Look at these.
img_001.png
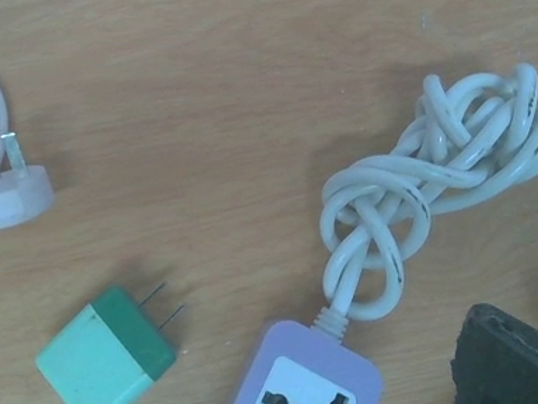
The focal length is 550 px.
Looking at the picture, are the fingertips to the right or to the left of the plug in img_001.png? Right.
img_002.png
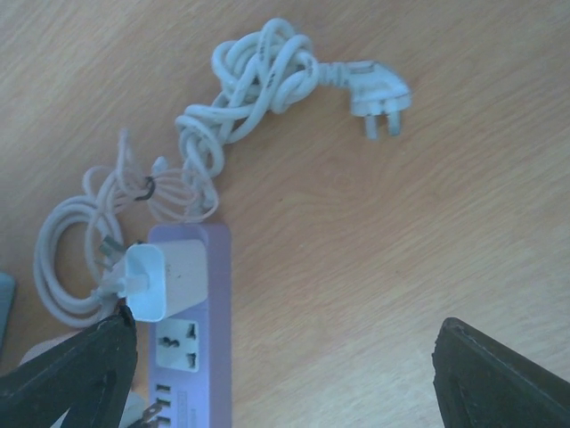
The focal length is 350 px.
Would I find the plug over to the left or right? Right.
